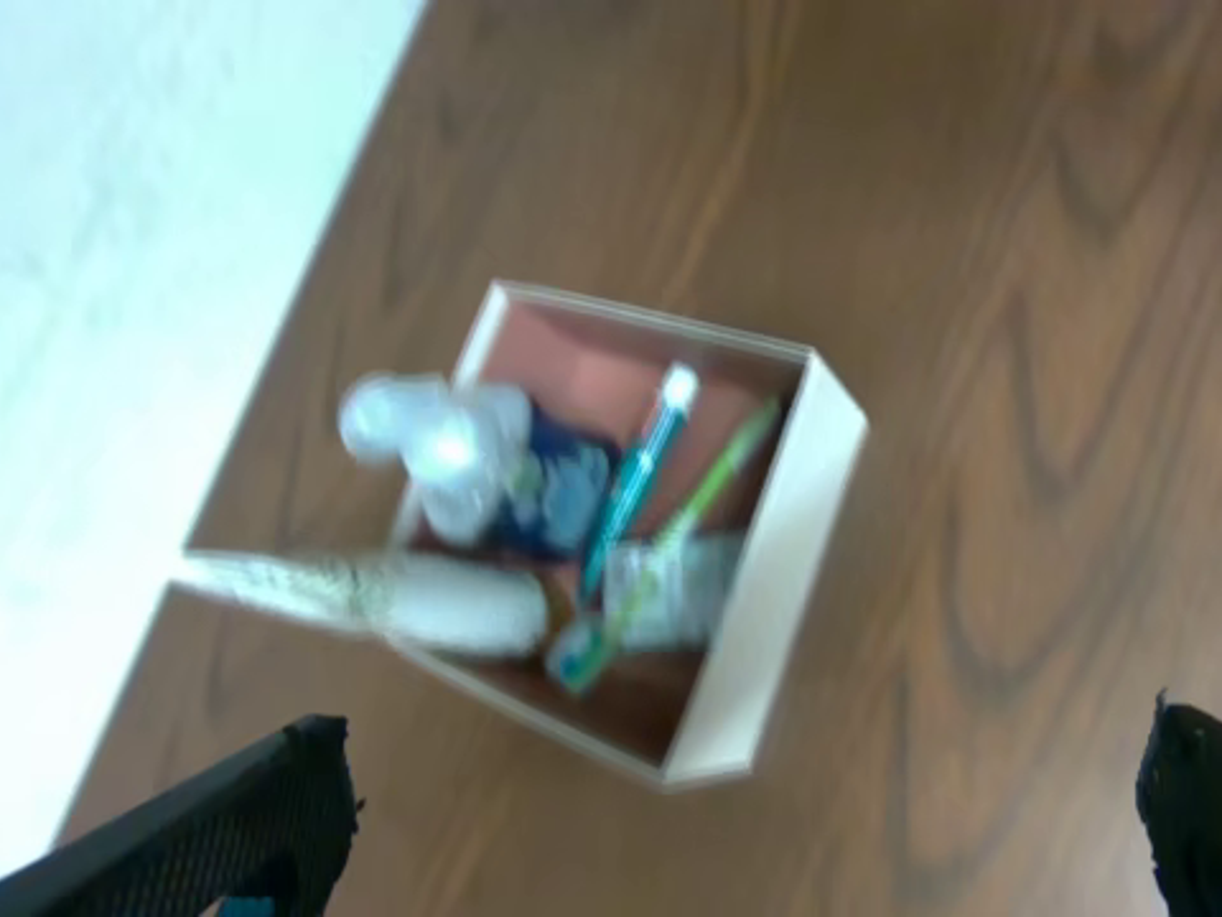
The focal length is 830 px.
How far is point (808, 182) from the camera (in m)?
0.492
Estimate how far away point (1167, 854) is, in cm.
8.0
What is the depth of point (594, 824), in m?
0.439
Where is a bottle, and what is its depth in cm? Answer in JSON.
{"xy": [510, 472], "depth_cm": 39.7}
